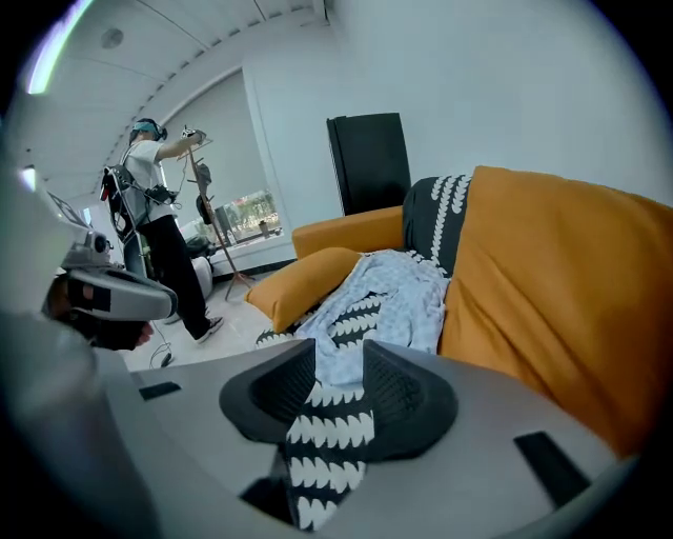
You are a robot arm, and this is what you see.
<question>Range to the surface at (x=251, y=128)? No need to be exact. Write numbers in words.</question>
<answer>Four feet.</answer>
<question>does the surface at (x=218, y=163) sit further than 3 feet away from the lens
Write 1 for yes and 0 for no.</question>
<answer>1</answer>
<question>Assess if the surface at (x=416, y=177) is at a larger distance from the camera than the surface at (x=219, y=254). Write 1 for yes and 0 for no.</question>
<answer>0</answer>
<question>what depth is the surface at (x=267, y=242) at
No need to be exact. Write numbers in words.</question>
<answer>Five feet.</answer>
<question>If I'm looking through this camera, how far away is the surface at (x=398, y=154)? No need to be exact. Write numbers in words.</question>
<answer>Two feet.</answer>
